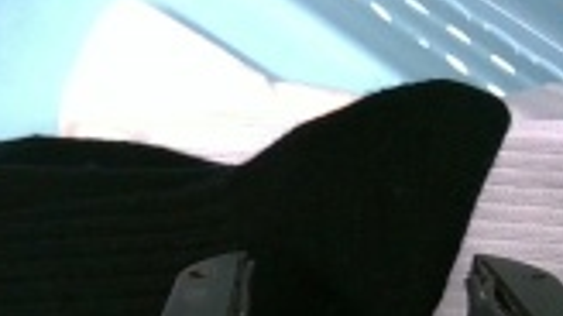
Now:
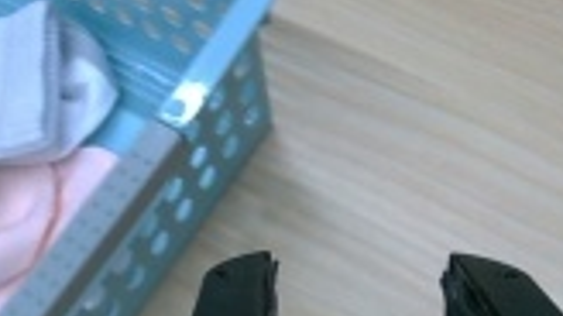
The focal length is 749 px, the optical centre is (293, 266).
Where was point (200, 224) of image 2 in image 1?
out of view
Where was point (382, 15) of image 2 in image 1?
out of view
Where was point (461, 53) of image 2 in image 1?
out of view
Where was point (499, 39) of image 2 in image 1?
out of view
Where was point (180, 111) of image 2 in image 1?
out of view
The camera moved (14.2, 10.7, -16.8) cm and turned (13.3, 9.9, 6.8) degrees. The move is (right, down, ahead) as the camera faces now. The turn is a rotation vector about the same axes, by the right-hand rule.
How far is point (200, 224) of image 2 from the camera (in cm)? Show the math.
In image 1: out of view, so can't triangulate
Depth by eye ~ 28.8 cm
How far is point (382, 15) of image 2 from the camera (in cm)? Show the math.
In image 1: out of view, so can't triangulate
Depth by eye ~ 32.0 cm
